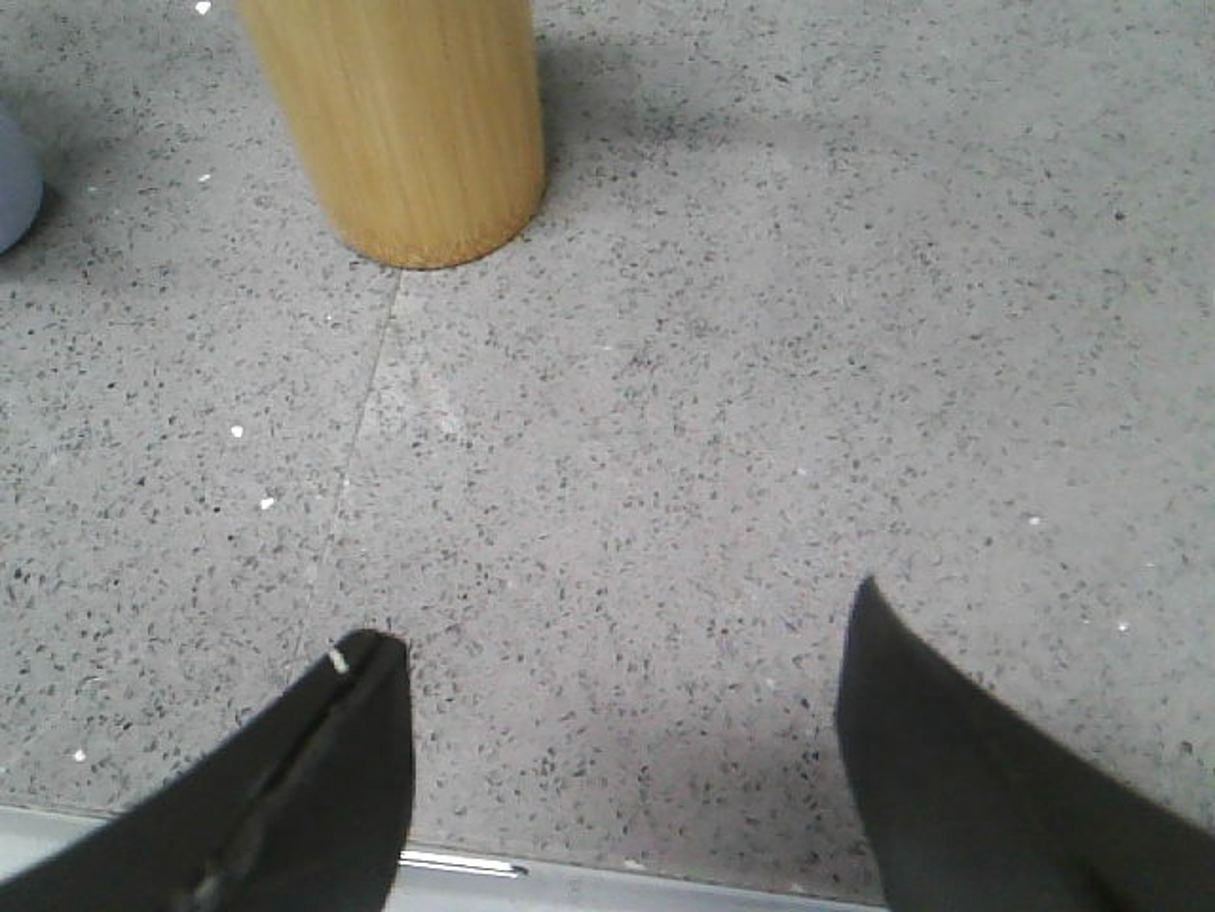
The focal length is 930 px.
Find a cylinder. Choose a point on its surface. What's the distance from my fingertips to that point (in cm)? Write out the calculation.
Where the fingertips would meet: pixel (625, 690), depth ~ 11.7 cm
Cylinder: pixel (390, 114), depth ~ 25.9 cm
Forward = object depth - fingertip depth = 25.9 - 11.7 = 14.2 cm
Right of the fingertips ~ -6.1 cm
Down from the fingertips ~ -12.0 cm
Total distance = sqrt(forward**2 + right**2 + down**2) = sqrt(14.2**2 + (-6.1)**2 + (-12.0)**2) = 19.6 cm
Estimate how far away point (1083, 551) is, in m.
0.260
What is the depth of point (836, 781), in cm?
23.4
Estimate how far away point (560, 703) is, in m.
0.245
